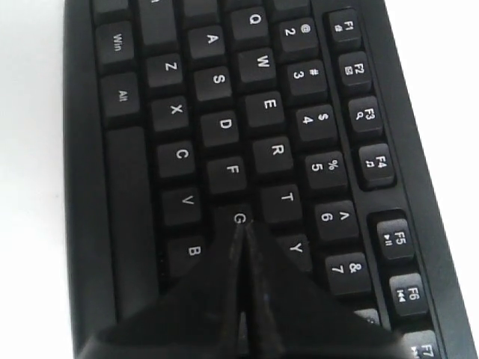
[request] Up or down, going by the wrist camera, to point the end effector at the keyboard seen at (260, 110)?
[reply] Up
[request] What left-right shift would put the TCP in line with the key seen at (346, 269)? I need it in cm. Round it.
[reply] Right by 4 cm
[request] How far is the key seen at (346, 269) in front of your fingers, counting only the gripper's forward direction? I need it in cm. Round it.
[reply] 1 cm
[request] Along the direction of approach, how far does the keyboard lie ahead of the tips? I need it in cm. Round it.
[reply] 4 cm
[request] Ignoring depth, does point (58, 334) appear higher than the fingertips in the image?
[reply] No
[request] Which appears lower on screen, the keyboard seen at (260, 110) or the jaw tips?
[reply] The jaw tips
